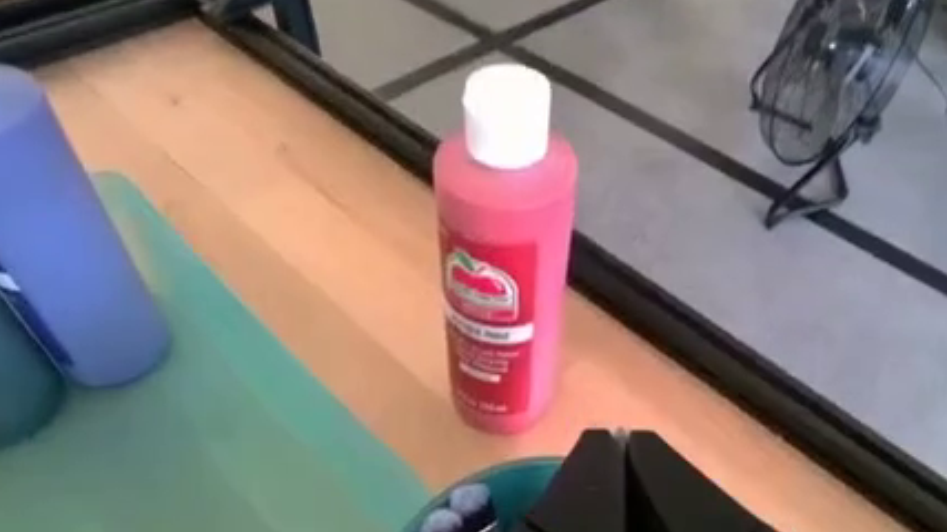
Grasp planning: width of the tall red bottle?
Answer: 4.6 centimetres
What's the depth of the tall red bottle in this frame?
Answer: 23.1 centimetres
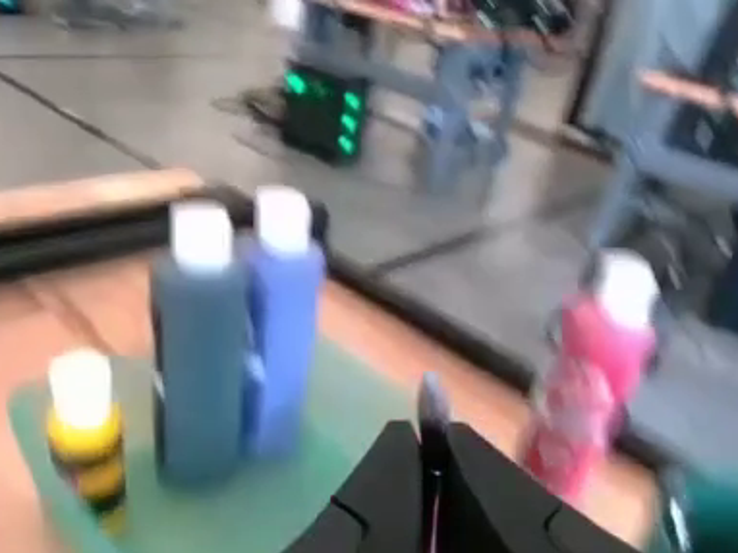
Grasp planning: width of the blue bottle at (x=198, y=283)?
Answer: 5.0 centimetres
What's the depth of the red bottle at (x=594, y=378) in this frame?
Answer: 34.6 centimetres
